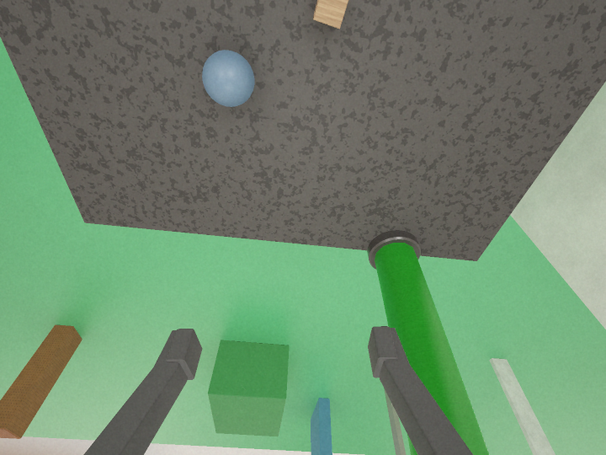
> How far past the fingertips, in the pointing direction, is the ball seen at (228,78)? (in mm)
approximately 267 mm
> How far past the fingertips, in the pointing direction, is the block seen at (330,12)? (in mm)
approximately 291 mm
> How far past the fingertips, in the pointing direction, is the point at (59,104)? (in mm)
approximately 328 mm
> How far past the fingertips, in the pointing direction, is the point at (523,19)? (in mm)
approximately 316 mm
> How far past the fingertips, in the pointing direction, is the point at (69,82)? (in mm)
approximately 327 mm
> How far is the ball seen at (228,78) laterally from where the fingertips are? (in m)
0.068 m left
